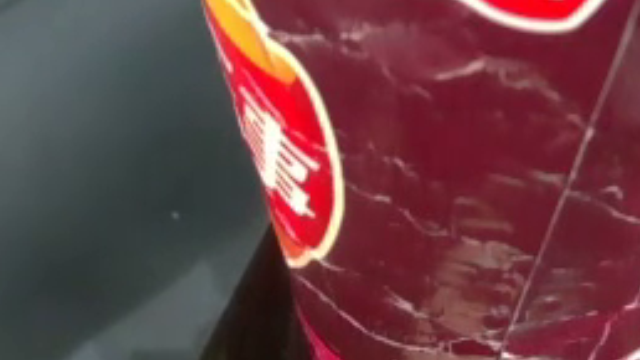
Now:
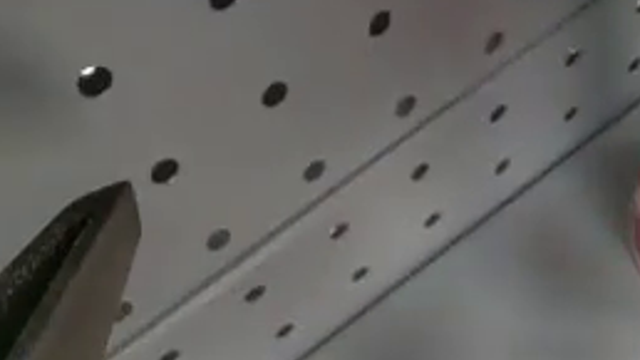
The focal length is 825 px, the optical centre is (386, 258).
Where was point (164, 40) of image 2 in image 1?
out of view
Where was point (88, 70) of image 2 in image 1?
out of view
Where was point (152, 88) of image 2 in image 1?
out of view
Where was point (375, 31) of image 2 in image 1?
out of view
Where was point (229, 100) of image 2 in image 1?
out of view
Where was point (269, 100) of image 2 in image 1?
out of view
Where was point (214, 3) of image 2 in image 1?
out of view
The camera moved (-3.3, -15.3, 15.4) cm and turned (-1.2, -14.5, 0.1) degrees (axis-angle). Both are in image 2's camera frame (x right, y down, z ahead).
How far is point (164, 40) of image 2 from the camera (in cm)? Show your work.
Same point in image 1: out of view, so can't triangulate
Depth: about 14.1 cm
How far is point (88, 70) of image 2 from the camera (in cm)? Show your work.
Same point in image 1: out of view, so can't triangulate
Depth: about 13.7 cm
